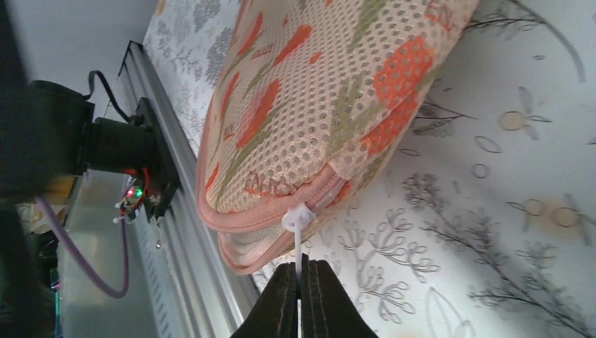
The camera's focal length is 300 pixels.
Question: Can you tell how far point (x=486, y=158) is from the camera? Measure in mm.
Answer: 125 mm

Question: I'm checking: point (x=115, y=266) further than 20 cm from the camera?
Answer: yes

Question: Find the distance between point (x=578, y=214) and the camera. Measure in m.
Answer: 0.102 m

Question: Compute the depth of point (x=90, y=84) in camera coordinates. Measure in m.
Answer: 0.581 m

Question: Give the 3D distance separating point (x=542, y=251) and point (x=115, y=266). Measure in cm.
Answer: 48.0 cm

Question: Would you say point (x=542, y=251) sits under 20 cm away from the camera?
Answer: yes

